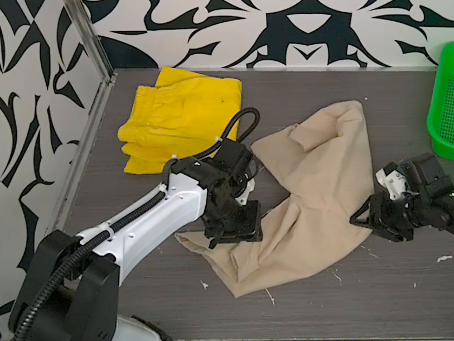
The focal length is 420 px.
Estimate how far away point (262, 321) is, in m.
0.81
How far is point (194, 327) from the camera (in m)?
0.81
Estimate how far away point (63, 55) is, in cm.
107.1
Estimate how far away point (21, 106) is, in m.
0.90
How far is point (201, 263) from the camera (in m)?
0.88
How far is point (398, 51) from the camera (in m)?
1.25
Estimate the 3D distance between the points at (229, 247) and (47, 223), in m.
0.48
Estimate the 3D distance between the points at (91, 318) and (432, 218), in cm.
50.3
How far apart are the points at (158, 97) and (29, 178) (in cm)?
34.5
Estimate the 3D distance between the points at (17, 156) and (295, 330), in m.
0.67
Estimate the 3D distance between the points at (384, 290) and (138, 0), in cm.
90.8
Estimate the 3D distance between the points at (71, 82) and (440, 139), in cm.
93.6
